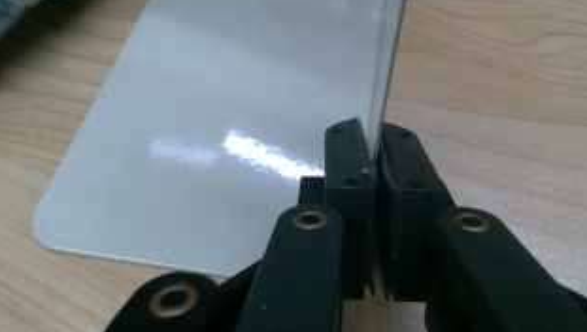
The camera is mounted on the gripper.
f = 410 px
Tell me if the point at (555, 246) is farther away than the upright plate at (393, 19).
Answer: no
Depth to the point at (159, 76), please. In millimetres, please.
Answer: 137
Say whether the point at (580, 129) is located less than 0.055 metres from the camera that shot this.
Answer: no
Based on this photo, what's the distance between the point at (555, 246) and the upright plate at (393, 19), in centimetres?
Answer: 8.8
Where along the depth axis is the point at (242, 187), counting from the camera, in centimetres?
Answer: 11.5
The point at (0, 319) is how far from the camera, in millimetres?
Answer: 105
